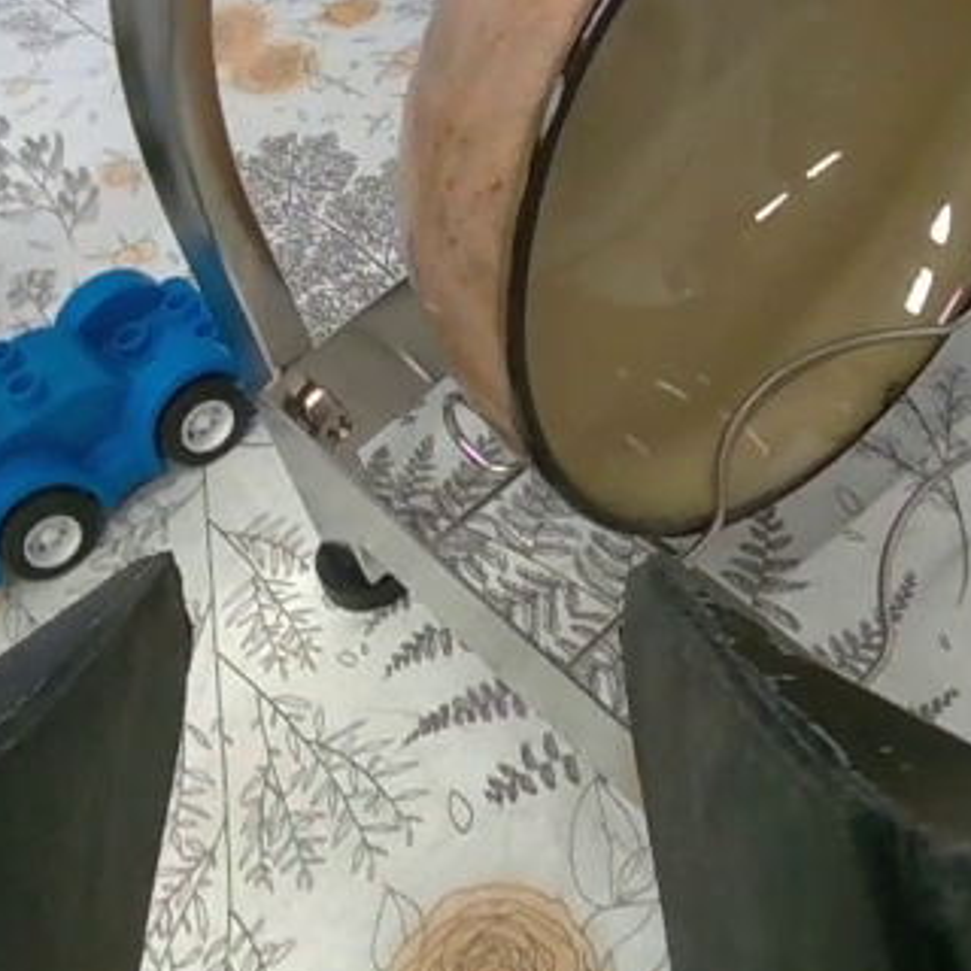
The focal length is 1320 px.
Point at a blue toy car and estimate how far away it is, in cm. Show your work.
Position in the image: (95, 402)
Endpoints: (9, 337), (121, 500)
Size in pixels = sqrt((121 - 9)**2 + (500 - 337)**2) = 198 px
Physical size ~ 5.1 cm
Distance from the camera = focal length * physical size / size in pixels = 1320 * 5.1 / 198 = 34.0 cm
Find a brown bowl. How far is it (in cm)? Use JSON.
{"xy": [747, 47], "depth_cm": 24.6}
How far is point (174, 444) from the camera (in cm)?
33.3
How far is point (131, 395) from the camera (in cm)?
32.7
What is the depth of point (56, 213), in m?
0.44
